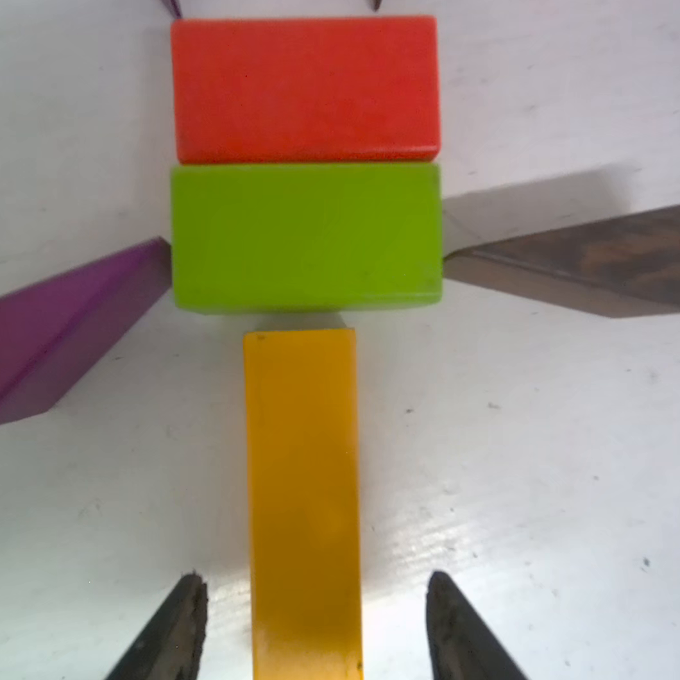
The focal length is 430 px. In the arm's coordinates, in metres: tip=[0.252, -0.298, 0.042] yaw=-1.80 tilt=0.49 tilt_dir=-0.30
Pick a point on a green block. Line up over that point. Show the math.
Green block: at (305, 237)
Going straight down, the gripper lands at: (315, 569)
Offset right in the image ≈ -0.002 m
Offset up in the image ≈ 0.074 m
Image right, in the arm's axes = (cos(yaw), sin(yaw)) = (cos(-1.80), sin(-1.80)) = (-0.227, -0.974)
Image up, in the arm's axes = (-sin(yaw), cos(yaw)) = (0.974, -0.227)
Move = offset right × image right + offset up × image up = -0.002 × (-0.227, -0.974) + 0.074 × (0.974, -0.227) = (0.073, -0.015) m
Goal = tip + move = (0.252, -0.298) + (0.073, -0.015) = (0.325, -0.313) m
Distance to move = √(0.073² + (-0.015)²) = 0.075 m
Lined up to begin with (within 0.02 m)? 0.075 ≥ 0.02, so no
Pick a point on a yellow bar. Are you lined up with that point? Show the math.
Yellow bar: at (303, 480)
Going straight down, the gripper lands at: (315, 569)
Offset right in the image ≈ -0.003 m
Offset up in the image ≈ 0.021 m
Image right, in the arm's axes = (cos(yaw), sin(yaw)) = (cos(-1.80), sin(-1.80)) = (-0.227, -0.974)
Image up, in the arm's axes = (-sin(yaw), cos(yaw)) = (0.974, -0.227)
Move = offset right × image right + offset up × image up = -0.003 × (-0.227, -0.974) + 0.021 × (0.974, -0.227) = (0.021, -0.002) m
Goal = tip + move = (0.252, -0.298) + (0.021, -0.002) = (0.273, -0.300) m
Distance to move = √(0.021² + (-0.002)²) = 0.021 m
Lined up (within 0.02 m)? 0.021 ≥ 0.02, so no
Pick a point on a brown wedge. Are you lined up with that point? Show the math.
Brown wedge: at (609, 263)
Going straight down, the gripper lands at: (315, 569)
Offset right in the image ≈ 0.069 m
Offset up in the image ≈ 0.069 m
Image right, in the arm's axes = (cos(yaw), sin(yaw)) = (cos(-1.80), sin(-1.80)) = (-0.227, -0.974)
Image up, in the arm's axes = (-sin(yaw), cos(yaw)) = (0.974, -0.227)
Move = offset right × image right + offset up × image up = 0.069 × (-0.227, -0.974) + 0.069 × (0.974, -0.227) = (0.052, -0.083) m
Goal = tip + move = (0.252, -0.298) + (0.052, -0.083) = (0.304, -0.381) m
Distance to move = √(0.052² + (-0.083)²) = 0.098 m
Lined up (within 0.02 m)? 0.098 ≥ 0.02, so no
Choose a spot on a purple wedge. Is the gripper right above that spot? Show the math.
Purple wedge: at (35, 344)
Going straight down, the gripper lands at: (315, 569)
Offset right in the image ≈ -0.062 m
Offset up in the image ≈ 0.052 m
Image right, in the arm's axes = (cos(yaw), sin(yaw)) = (cos(-1.80), sin(-1.80)) = (-0.227, -0.974)
Image up, in the arm's axes = (-sin(yaw), cos(yaw)) = (0.974, -0.227)
Move = offset right × image right + offset up × image up = -0.062 × (-0.227, -0.974) + 0.052 × (0.974, -0.227) = (0.065, 0.049) m
Goal = tip + move = (0.252, -0.298) + (0.065, 0.049) = (0.317, -0.249) m
Distance to move = √(0.065² + 0.049²) = 0.081 m
Lined up (within 0.02 m)? 0.081 ≥ 0.02, so no
